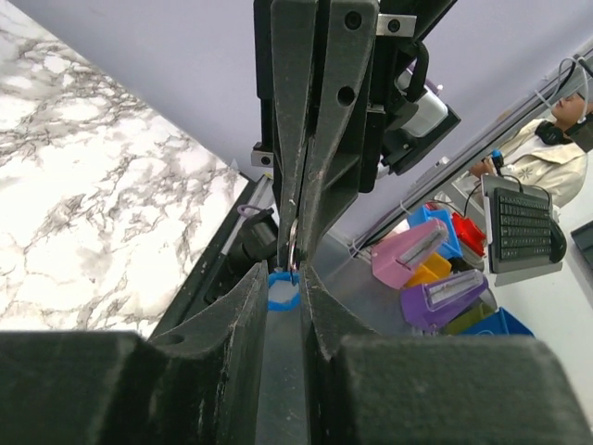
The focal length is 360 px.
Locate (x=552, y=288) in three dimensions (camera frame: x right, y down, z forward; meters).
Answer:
(1.670, 0.407, 2.363)

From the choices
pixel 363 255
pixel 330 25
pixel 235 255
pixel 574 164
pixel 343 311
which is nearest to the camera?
pixel 343 311

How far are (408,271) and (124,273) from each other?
26.16 inches

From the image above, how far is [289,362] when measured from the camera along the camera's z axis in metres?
0.625

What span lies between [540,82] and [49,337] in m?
0.803

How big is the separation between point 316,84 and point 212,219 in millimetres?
571

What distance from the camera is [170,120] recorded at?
33.48 inches

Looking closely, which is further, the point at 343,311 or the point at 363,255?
the point at 363,255

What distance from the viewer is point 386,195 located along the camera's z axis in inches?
33.39

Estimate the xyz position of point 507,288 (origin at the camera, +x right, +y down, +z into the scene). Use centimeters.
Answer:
(151.5, 44.9, 261.6)

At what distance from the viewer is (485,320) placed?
2268 millimetres

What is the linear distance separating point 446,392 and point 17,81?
81.4 centimetres

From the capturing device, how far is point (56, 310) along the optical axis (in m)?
0.457

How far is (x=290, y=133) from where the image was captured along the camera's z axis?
0.551 feet

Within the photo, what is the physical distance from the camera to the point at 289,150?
16.7cm

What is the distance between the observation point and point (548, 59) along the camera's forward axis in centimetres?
62.8

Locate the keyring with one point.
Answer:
(283, 289)

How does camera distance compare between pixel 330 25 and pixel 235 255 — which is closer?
pixel 330 25
